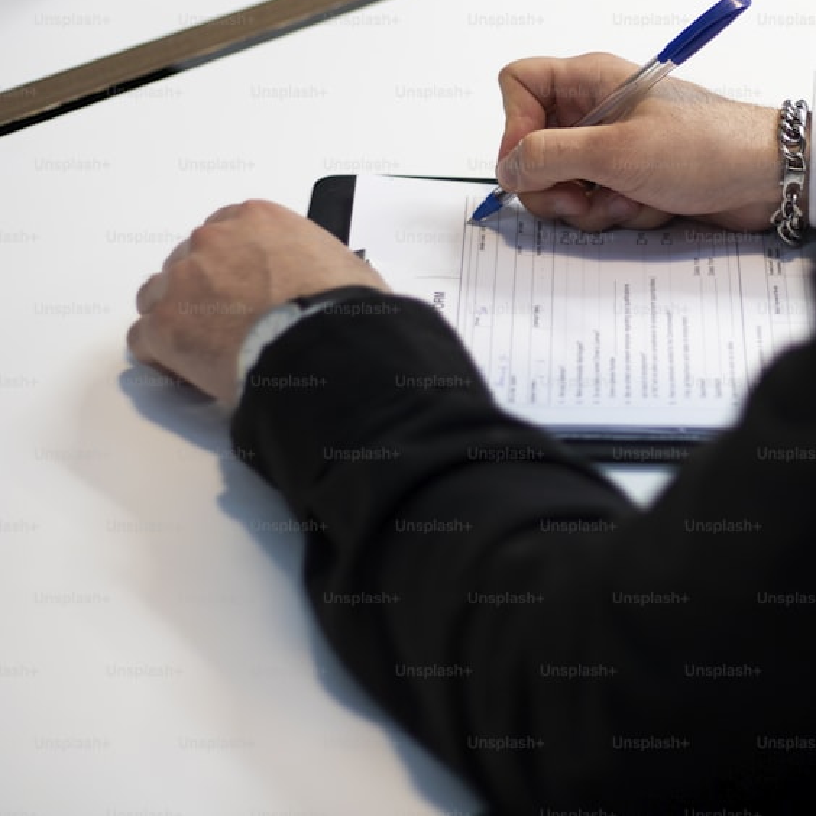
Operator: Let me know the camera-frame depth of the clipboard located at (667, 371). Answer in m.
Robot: 0.986 meters
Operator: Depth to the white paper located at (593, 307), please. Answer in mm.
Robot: 1030 millimeters
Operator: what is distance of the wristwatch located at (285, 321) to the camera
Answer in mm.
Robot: 958 millimeters
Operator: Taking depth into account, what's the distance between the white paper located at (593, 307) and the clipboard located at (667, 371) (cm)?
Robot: 6.4 centimeters
